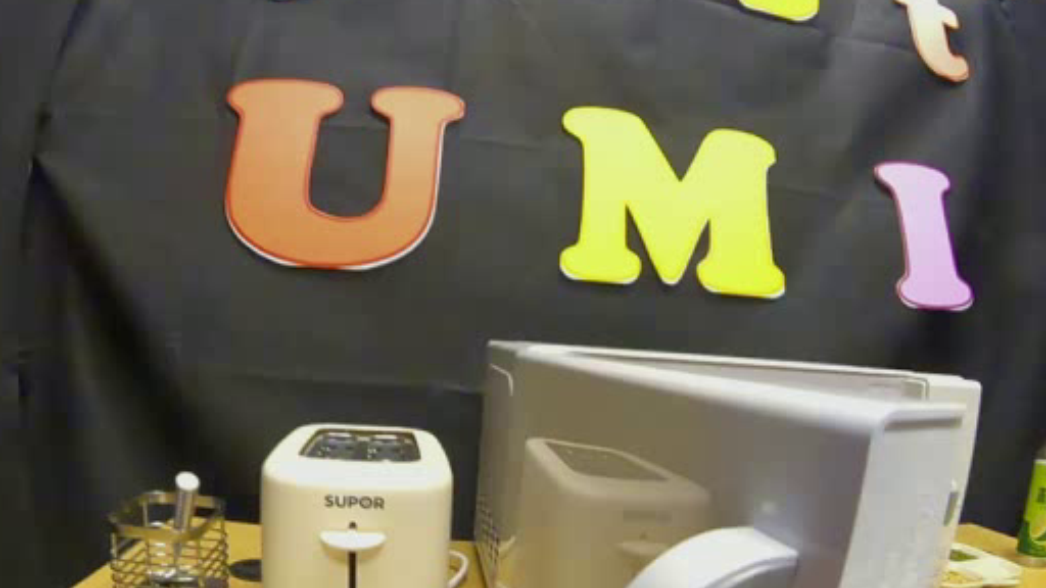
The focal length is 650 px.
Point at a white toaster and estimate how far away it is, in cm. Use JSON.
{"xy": [360, 484], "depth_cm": 36.4}
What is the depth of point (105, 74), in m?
0.67
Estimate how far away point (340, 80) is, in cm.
76.1
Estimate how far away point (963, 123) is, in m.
0.89
